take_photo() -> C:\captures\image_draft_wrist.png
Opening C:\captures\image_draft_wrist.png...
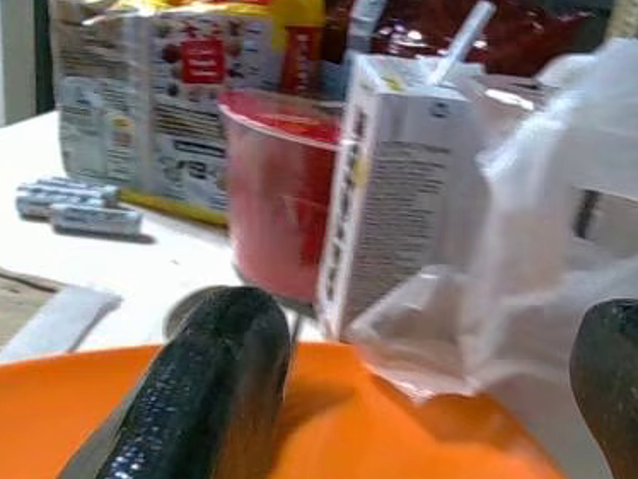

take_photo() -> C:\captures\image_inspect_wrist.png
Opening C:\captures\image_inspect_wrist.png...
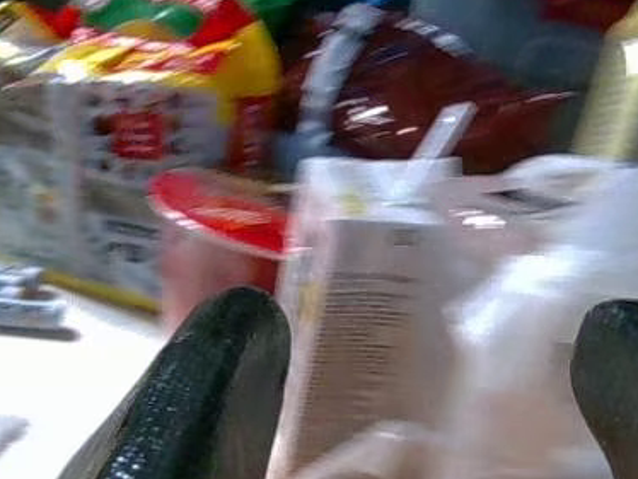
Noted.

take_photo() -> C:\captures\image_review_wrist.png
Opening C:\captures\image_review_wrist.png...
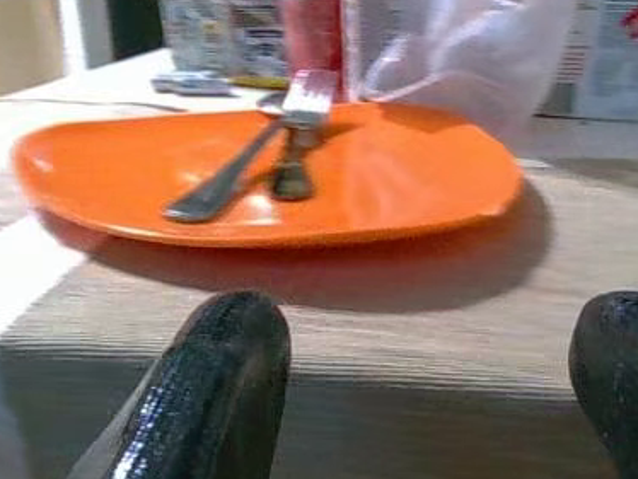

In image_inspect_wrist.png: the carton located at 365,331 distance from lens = 20 cm
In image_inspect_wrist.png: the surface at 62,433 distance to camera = 26 cm
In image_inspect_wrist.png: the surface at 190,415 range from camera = 7 cm
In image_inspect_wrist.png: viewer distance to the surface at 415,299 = 20 cm
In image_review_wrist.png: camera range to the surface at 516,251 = 26 cm
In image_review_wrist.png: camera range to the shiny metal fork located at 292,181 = 31 cm
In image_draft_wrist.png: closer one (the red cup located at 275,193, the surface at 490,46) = the red cup located at 275,193
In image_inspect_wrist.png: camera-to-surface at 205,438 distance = 6 cm
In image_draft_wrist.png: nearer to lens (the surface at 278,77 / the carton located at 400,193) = the carton located at 400,193
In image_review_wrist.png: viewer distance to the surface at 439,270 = 24 cm
